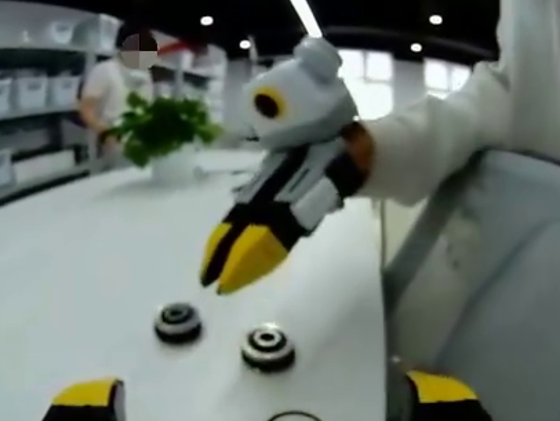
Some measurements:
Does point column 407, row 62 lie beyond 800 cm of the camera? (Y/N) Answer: N
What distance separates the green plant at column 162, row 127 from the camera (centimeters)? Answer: Approx. 79.6 cm
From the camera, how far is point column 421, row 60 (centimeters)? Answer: Approx. 437.8 cm
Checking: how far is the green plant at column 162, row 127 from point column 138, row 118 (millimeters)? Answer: Approx. 90 mm
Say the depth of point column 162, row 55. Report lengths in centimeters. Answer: Approx. 323.3 cm
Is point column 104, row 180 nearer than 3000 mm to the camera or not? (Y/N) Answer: Y
